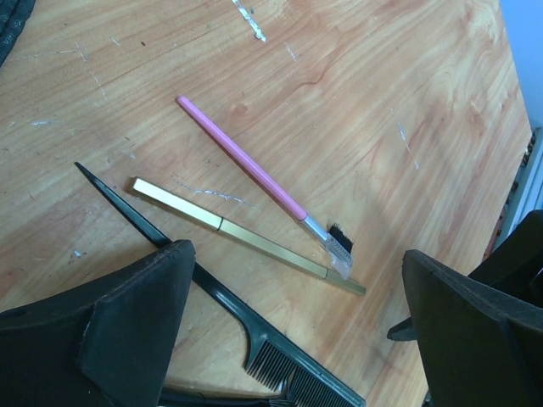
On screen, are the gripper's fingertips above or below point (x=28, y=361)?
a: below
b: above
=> b
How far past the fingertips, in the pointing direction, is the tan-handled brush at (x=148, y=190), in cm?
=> 1.3cm
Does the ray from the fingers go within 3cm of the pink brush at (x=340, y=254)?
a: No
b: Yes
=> a
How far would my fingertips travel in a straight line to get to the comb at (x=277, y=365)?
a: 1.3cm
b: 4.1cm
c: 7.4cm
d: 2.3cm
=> c
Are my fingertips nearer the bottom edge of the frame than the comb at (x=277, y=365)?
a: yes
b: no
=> b
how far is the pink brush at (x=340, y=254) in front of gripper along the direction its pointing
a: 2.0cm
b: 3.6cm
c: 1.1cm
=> b
